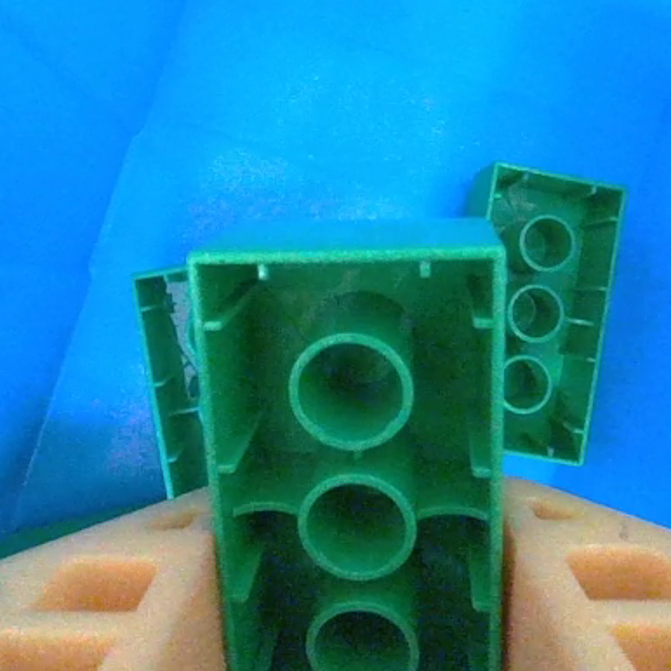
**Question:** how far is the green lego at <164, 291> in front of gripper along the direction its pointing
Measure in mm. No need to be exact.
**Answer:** Around 66 mm

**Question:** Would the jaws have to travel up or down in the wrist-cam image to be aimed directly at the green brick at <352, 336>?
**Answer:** Up

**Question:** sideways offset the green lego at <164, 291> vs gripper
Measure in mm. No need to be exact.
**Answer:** 44 mm left

